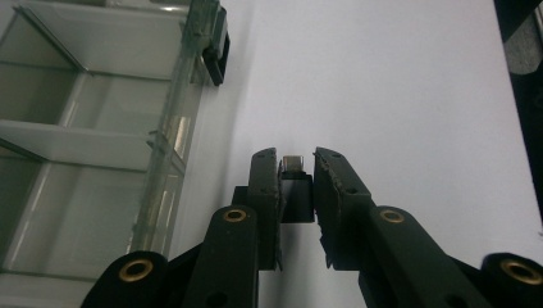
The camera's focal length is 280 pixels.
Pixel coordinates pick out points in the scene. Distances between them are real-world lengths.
> Distance, the point at (503, 139) to the point at (151, 68)? Reply in plain English.
Just about 184 millimeters.
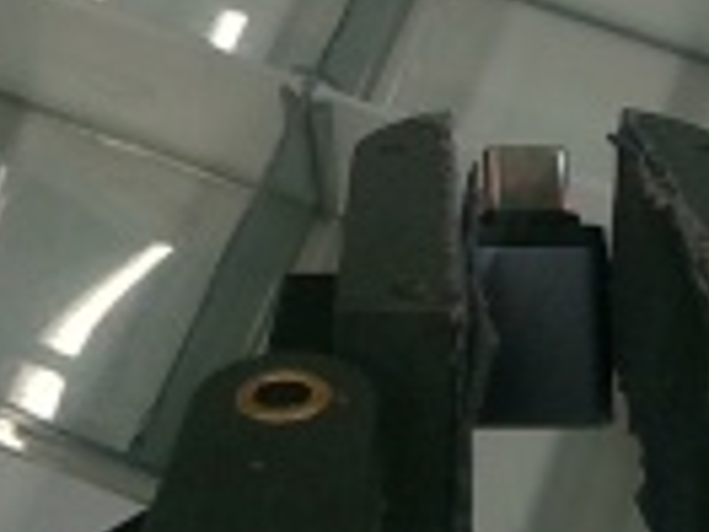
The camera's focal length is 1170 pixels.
> Distance, the point at (2, 2) to the point at (13, 206)? Reply in plain English.
Just about 38 millimeters.
